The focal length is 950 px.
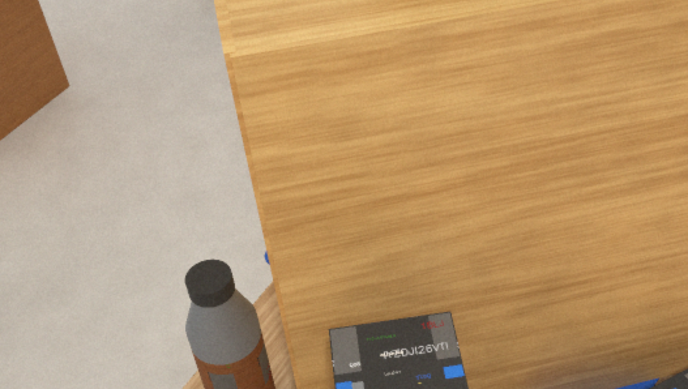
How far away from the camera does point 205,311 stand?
24.36 inches

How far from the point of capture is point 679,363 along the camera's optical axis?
69.3cm

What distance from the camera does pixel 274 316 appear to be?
0.784 m

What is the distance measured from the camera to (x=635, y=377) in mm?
694

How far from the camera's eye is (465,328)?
2.003 ft

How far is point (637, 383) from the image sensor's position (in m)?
0.699

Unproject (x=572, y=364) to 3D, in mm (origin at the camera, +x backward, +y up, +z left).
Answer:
(-665, -122, -163)

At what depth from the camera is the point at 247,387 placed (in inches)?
26.10

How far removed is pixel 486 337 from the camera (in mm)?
622

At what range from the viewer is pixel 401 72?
18.22 inches
